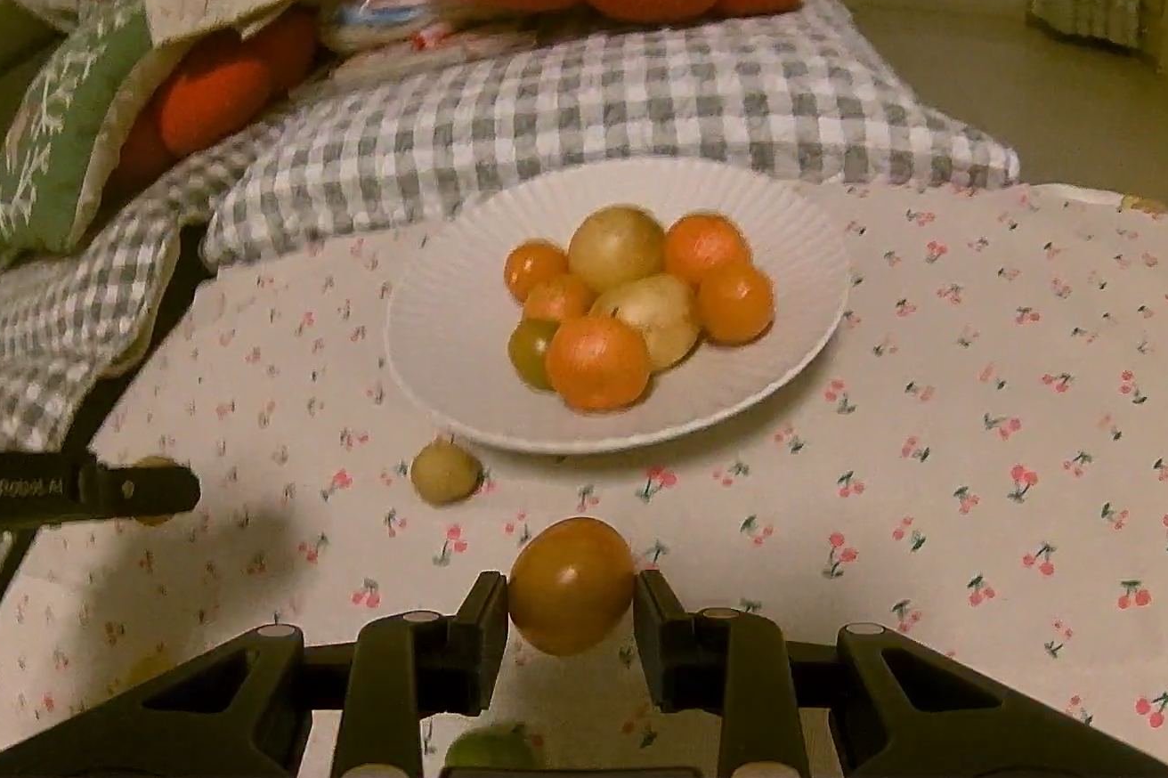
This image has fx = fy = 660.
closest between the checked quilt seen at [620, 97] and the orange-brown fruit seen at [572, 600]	orange-brown fruit
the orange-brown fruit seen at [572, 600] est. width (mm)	31
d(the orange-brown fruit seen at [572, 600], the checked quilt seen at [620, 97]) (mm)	372
